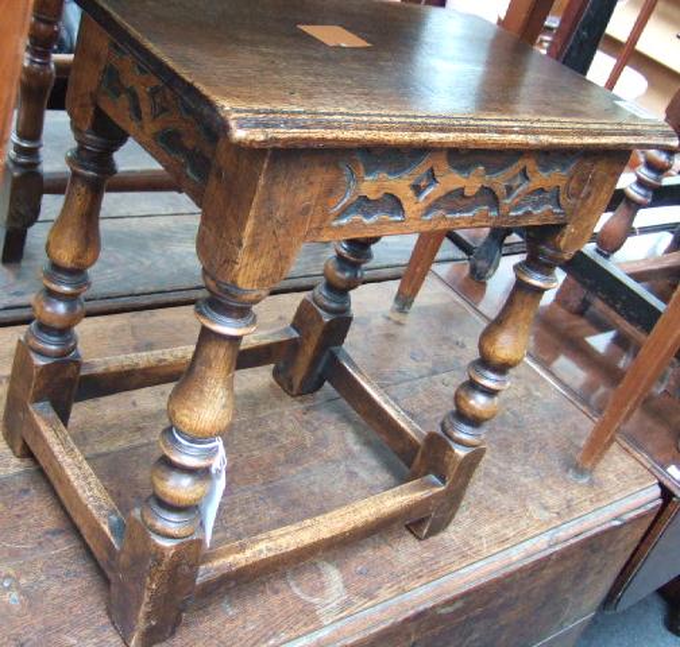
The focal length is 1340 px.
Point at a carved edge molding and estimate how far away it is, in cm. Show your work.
Pixel: (460, 186)
Opposite edges: (328, 205), (587, 181)
Size in the image = √((587 − 328)² + (205 − 181)²) = 260 px
Physical size ≈ 20.7 cm
Distance from the camera = focal length × physical size ÷ size in the image = 1340 × 20.7 ÷ 260 = 106.7 cm
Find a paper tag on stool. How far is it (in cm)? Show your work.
Pixel: (213, 492)
Opposite edges: (205, 545), (221, 440)
Size in the image = √((221 − 205)² + (545 − 440)²) = 106 px
Physical size ≈ 8.6 cm
Distance from the camera = focal length × physical size ÷ size in the image = 1340 × 8.6 ÷ 106 = 108.7 cm
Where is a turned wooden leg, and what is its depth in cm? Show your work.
Pixel: (482, 388)
Opposite edges: (420, 537), (544, 248)
Size in the image = √((544 − 420)² + (537 − 248)²) = 314 px
Physical size ≈ 29.2 cm
Distance from the camera = focal length × physical size ÷ size in the image = 1340 × 29.2 ÷ 314 = 124.6 cm
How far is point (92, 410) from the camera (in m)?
1.327
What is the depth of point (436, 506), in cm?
128.3
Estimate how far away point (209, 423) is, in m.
1.006
